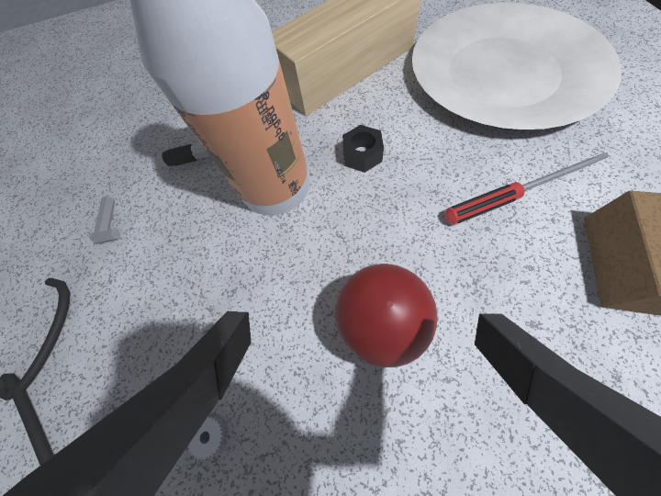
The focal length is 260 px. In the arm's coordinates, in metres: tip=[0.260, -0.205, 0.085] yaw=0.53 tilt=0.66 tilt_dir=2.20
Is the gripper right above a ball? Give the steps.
Ball: at (386, 315)
Where the gripper would land if lowered straight down: (361, 334)
Gap right in the image: about 0.012 m
Gap up in the image: about 0.008 m
Image right, in the arm's axes = (cos(yaw), sin(yaw)) = (cos(0.53), sin(0.53)) = (0.863, 0.506)
Image up, in the arm's axes = (-sin(yaw), cos(yaw)) = (-0.506, 0.863)
Move = gap right * image right + gap up * image up = 0.012 * (0.863, 0.506) + 0.008 * (-0.506, 0.863) = (0.006, 0.013) m
Goal = tip + move = (0.260, -0.205) + (0.006, 0.013) = (0.266, -0.192) m
Distance to move = sqrt(0.006^2 + 0.013^2) = 0.014 m
Lined up (within 0.02 m)? 0.014 < 0.02, so yes
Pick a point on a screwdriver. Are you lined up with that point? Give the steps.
Screwdriver: at (507, 194)
Where the gripper would land if lowered straight down: (361, 334)
Gap right in the image: about 0.108 m
Gap up in the image: about 0.099 m
Image right, in the arm's axes = (cos(yaw), sin(yaw)) = (cos(0.53), sin(0.53)) = (0.863, 0.506)
Image up, in the arm's axes = (-sin(yaw), cos(yaw)) = (-0.506, 0.863)
Move = gap right * image right + gap up * image up = 0.108 * (0.863, 0.506) + 0.099 * (-0.506, 0.863) = (0.043, 0.140) m
Goal = tip + move = (0.260, -0.205) + (0.043, 0.140) = (0.303, -0.065) m
Distance to move = sqrt(0.043^2 + 0.140^2) = 0.146 m
Lined up (within 0.02 m)? 0.146 >= 0.02, so no
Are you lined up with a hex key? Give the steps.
Hex key: at (105, 222)
Where the gripper would land if lowered straight down: (361, 334)
Gap right in the image: about -0.212 m
Gap up in the image: about 0.092 m
Image right, in the arm's axes = (cos(yaw), sin(yaw)) = (cos(0.53), sin(0.53)) = (0.863, 0.506)
Image up, in the arm's axes = (-sin(yaw), cos(yaw)) = (-0.506, 0.863)
Move = gap right * image right + gap up * image up = -0.212 * (0.863, 0.506) + 0.092 * (-0.506, 0.863) = (-0.230, -0.028) m
Goal = tip + move = (0.260, -0.205) + (-0.230, -0.028) = (0.030, -0.233) m
Distance to move = sqrt((-0.230)^2 + (-0.028)^2) = 0.232 m
Lined up (within 0.02 m)? 0.232 >= 0.02, so no
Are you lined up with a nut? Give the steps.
Nut: at (363, 140)
Where the gripper would land if lowered straight down: (361, 334)
Gap right in the image: about 0.008 m
Gap up in the image: about 0.164 m
Image right, in the arm's axes = (cos(yaw), sin(yaw)) = (cos(0.53), sin(0.53)) = (0.863, 0.506)
Image up, in the arm's axes = (-sin(yaw), cos(yaw)) = (-0.506, 0.863)
Move = gap right * image right + gap up * image up = 0.008 * (0.863, 0.506) + 0.164 * (-0.506, 0.863) = (-0.076, 0.146) m
Goal = tip + move = (0.260, -0.205) + (-0.076, 0.146) = (0.184, -0.059) m
Distance to move = sqrt((-0.076)^2 + 0.146^2) = 0.165 m
Lined up (within 0.02 m)? 0.165 >= 0.02, so no
